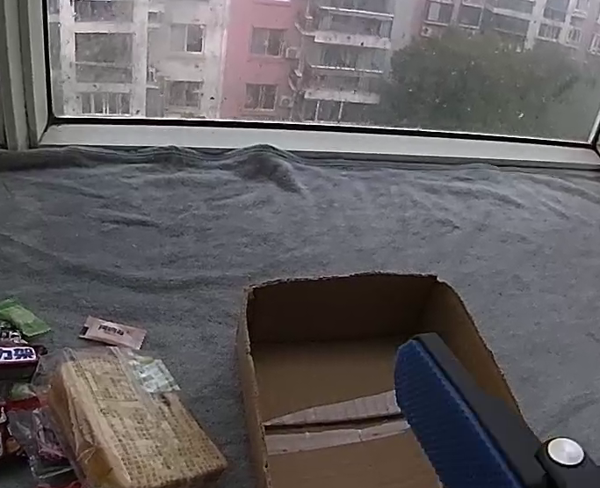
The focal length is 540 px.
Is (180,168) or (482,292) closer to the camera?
(482,292)

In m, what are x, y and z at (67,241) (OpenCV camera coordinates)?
(-0.216, 0.000, 0.474)

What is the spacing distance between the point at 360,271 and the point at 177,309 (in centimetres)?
18.2

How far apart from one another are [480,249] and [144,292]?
1.193 ft

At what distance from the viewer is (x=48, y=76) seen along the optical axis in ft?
1.838

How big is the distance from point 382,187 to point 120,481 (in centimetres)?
47.3

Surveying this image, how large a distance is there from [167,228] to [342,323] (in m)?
0.200

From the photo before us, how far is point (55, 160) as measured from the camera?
1.843ft

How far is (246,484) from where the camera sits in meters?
0.334

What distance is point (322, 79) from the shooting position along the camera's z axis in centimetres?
65.1

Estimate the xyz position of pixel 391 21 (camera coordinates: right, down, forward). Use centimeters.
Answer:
(12.2, -26.5, 62.0)

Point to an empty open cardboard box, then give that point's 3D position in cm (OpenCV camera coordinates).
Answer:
[363,470], at (5.0, 15.7, 35.5)

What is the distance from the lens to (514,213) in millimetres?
659

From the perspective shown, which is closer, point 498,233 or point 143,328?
point 143,328

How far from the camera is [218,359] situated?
412 mm

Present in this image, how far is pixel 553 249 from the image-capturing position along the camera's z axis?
612 millimetres

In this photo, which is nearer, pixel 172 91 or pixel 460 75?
pixel 172 91

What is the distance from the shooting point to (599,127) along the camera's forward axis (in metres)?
0.805
